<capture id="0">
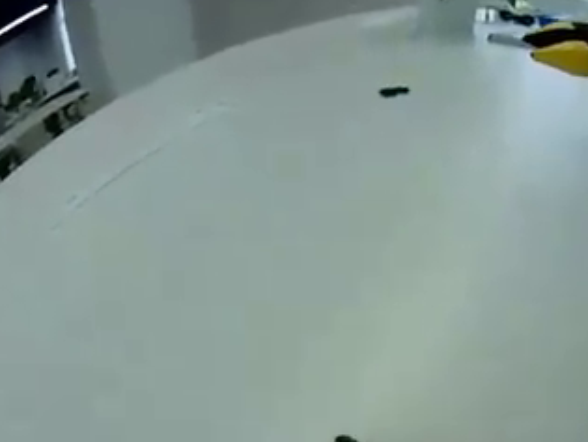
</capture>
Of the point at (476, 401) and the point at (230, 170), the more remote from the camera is the point at (230, 170).
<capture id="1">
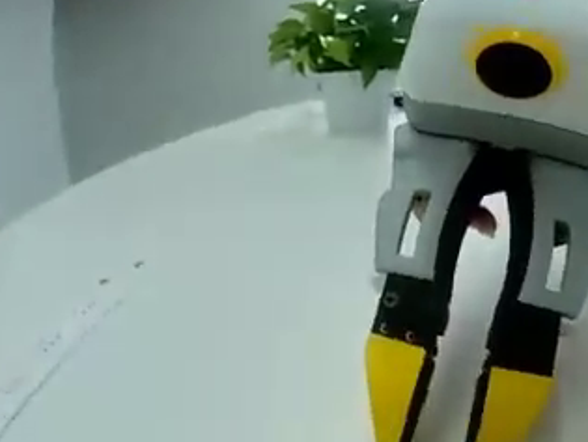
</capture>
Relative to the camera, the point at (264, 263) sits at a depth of 276 millimetres.
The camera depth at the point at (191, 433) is 145 millimetres.
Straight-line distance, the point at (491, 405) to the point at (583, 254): 62 millimetres.
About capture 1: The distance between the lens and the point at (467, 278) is 222 millimetres.
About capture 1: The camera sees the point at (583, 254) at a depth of 108 millimetres.
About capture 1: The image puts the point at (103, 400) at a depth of 172 millimetres.
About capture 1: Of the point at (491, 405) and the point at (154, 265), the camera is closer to the point at (491, 405).
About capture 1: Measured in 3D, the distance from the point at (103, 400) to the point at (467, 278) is 219 millimetres.
